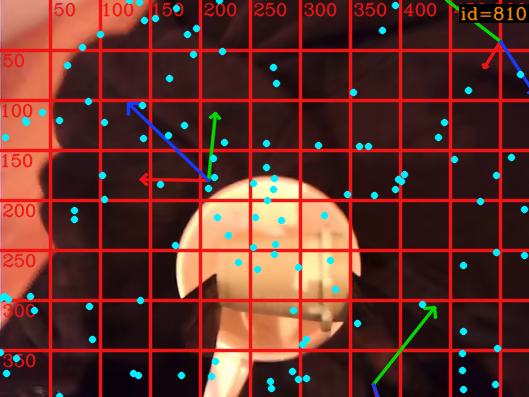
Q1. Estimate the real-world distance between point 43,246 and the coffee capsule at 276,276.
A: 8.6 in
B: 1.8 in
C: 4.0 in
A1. A

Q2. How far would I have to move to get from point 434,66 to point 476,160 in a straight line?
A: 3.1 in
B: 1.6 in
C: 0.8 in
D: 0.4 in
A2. A

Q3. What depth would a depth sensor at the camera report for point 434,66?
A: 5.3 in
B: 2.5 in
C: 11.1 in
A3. C

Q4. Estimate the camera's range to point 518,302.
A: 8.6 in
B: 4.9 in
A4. A

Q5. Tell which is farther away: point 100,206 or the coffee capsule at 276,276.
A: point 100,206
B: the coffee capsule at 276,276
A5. A

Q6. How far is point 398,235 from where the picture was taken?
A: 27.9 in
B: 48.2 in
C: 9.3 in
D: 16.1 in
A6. C

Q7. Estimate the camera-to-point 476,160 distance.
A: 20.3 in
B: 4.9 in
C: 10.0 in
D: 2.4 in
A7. C

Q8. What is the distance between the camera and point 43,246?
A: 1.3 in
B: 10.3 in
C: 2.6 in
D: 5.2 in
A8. B

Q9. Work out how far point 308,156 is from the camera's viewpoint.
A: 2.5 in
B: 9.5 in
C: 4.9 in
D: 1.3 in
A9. B

